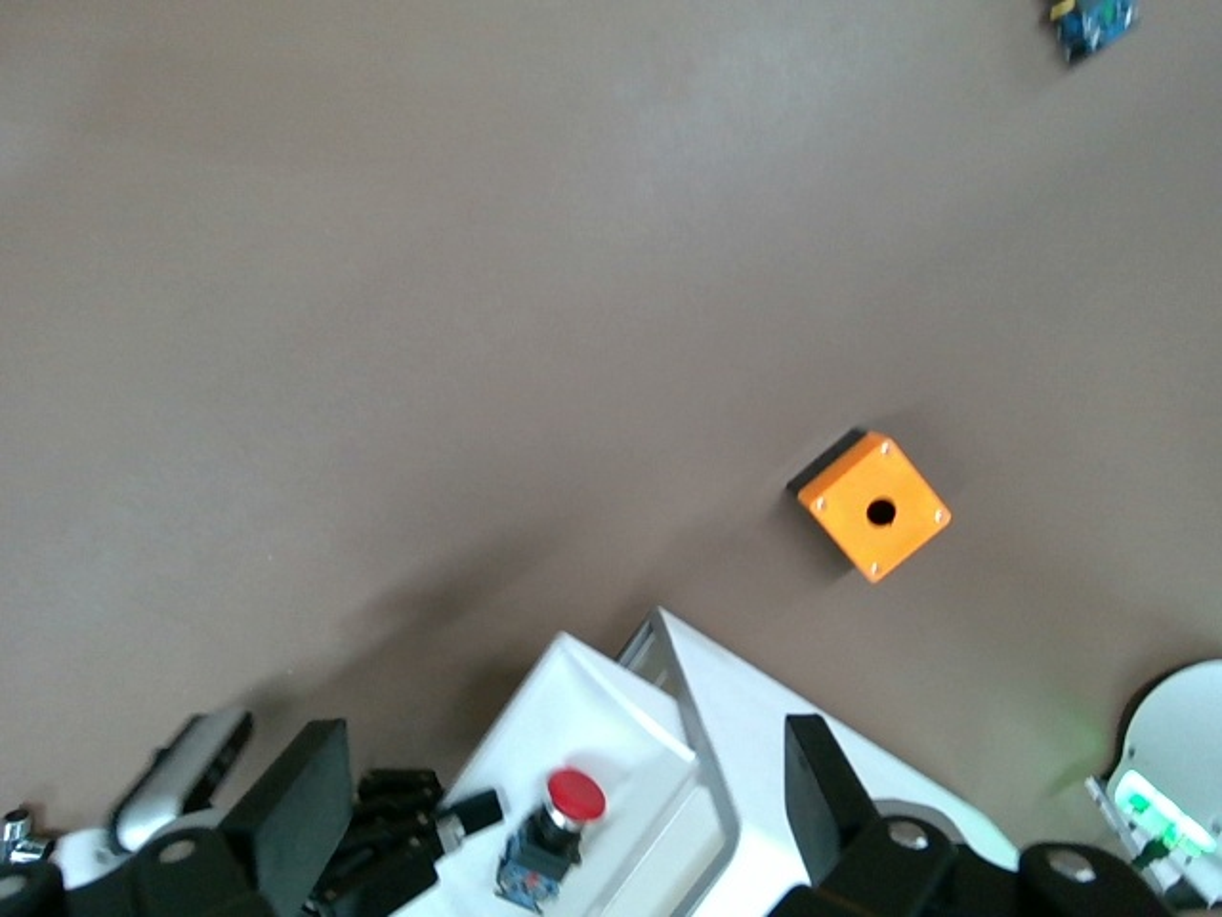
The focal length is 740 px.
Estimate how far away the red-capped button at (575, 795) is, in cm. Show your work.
True size ≈ 3.7 cm
Opposite edges: (553, 773), (598, 818)
Size in the image = √((598 − 553)² + (818 − 773)²) = 64 px
Distance = focal length × true size / size in the image = 740 × 3.7 / 64 = 42.8 cm
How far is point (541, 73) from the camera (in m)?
0.508
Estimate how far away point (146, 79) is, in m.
0.499
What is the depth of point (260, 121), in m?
0.507
